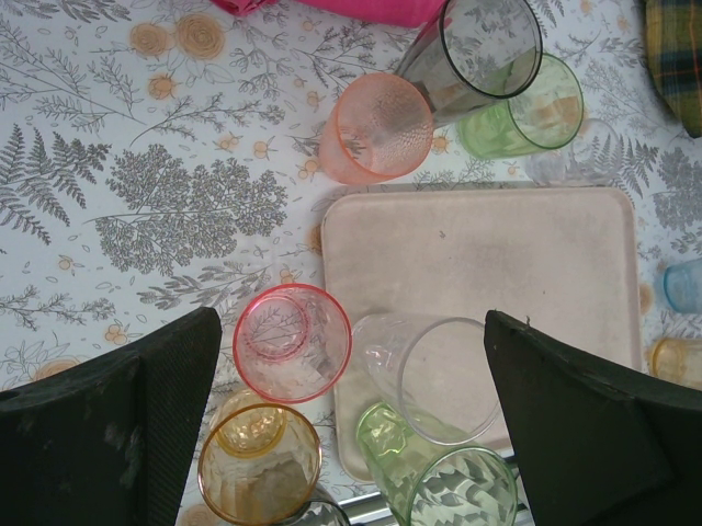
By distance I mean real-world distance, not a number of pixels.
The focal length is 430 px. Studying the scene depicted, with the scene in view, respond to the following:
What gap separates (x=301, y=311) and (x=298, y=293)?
1.8 cm

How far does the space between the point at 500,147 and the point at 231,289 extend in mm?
275

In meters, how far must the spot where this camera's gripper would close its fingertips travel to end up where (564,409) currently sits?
0.074

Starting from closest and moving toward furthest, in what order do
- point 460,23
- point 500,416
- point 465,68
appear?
point 460,23 < point 465,68 < point 500,416

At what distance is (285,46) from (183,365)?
35.1 cm

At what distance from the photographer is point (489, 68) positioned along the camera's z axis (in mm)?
346

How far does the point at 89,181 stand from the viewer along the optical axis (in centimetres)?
33.8

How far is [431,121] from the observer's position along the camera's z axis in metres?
0.323

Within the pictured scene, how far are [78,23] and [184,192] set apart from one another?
0.152m

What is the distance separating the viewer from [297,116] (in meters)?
0.390

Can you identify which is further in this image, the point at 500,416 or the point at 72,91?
the point at 500,416

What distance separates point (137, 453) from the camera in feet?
0.304

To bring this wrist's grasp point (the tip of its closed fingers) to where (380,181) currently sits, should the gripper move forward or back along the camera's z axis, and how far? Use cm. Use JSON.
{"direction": "forward", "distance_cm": 17.8}

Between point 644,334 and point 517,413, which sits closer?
point 517,413

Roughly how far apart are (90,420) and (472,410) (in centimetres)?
26.9

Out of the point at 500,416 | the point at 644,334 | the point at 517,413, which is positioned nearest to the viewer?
the point at 517,413

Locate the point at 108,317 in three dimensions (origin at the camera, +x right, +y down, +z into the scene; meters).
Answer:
(-0.191, 0.043, 0.341)

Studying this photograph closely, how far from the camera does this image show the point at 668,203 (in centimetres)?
53.8

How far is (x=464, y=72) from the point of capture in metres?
0.372

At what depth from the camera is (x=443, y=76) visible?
0.966ft

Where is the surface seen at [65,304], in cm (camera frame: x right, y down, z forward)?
(-22.0, 3.1, 33.2)

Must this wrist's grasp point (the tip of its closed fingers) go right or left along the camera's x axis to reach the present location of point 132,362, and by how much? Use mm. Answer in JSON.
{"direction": "left", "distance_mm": 48}

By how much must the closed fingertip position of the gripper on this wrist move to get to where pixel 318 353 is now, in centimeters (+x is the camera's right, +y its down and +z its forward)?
(-2.6, 5.9, 22.3)

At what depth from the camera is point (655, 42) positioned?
19.77 inches

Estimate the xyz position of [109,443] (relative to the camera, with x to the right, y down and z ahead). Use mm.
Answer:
(-46, 34, 82)

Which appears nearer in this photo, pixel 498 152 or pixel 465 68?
pixel 465 68
